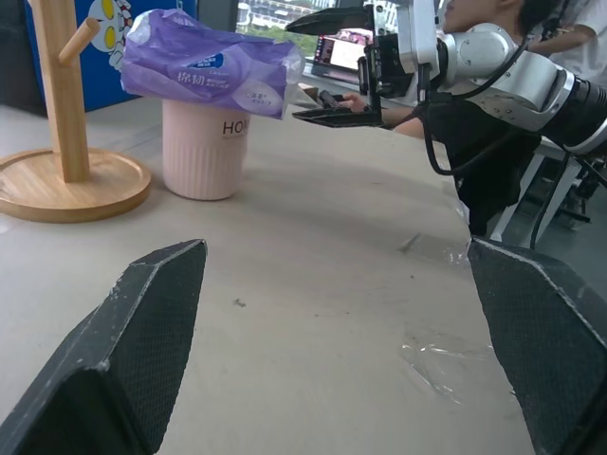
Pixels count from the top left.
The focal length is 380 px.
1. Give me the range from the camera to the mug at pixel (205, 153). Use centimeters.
31.6 centimeters
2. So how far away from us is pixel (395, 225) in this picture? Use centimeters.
37.3 centimeters
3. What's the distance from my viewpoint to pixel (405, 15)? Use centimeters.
28.0 centimeters
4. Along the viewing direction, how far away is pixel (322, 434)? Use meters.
0.174 meters
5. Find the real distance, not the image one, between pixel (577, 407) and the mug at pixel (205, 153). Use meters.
0.301 meters
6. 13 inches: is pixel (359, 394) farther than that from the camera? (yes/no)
No
